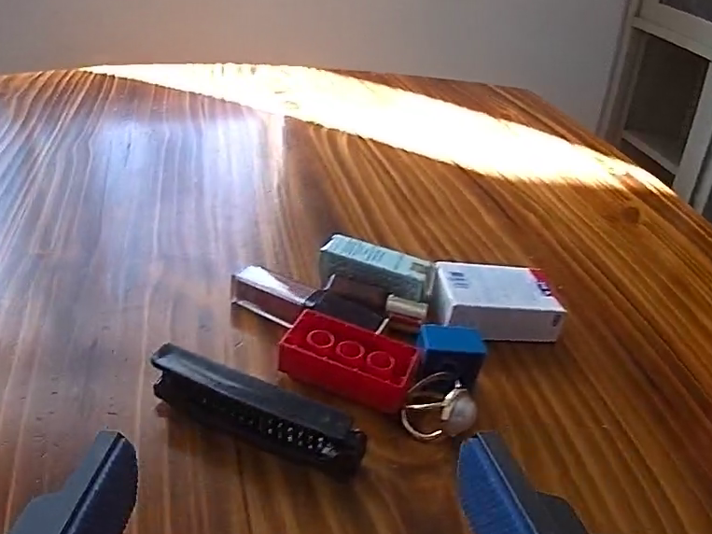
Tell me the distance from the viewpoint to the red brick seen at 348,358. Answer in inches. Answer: 10.7 inches
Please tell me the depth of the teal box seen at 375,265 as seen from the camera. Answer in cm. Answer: 33.5 centimeters
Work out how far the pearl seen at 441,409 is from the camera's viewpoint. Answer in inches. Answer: 10.0 inches
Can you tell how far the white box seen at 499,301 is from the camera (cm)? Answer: 31.2 centimeters
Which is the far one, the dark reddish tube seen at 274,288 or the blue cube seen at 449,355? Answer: the dark reddish tube
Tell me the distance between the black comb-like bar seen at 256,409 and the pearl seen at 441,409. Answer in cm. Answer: 8.6 centimeters
